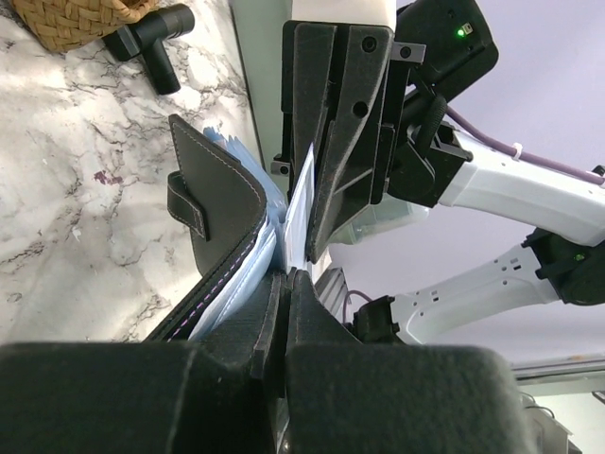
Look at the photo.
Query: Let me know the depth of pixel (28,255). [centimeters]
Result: 19.3 cm
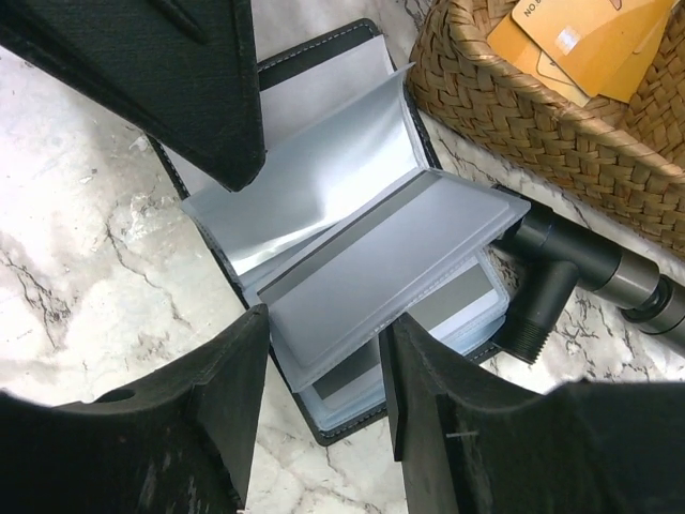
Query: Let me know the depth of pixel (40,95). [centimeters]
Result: 16.8 cm
